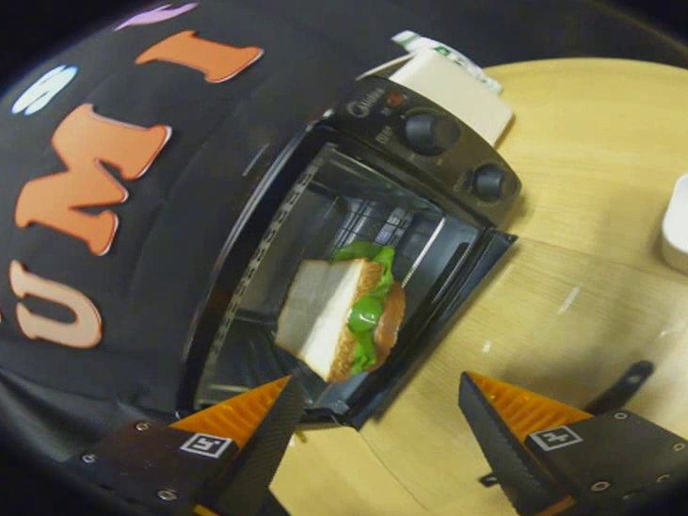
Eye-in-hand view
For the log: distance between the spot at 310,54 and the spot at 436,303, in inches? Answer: 23.2 in
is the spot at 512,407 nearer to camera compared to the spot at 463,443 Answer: Yes
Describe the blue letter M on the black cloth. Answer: The letter M on the black cloth is orange, not blue.
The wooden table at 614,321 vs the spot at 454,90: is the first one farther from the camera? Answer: No
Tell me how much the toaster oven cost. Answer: I can't tell its price from the photo.
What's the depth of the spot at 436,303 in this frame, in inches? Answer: 9.6 in
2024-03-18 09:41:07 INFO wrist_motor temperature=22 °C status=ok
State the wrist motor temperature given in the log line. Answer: 22 °C
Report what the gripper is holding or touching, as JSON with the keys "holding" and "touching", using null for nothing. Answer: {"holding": null, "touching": null}
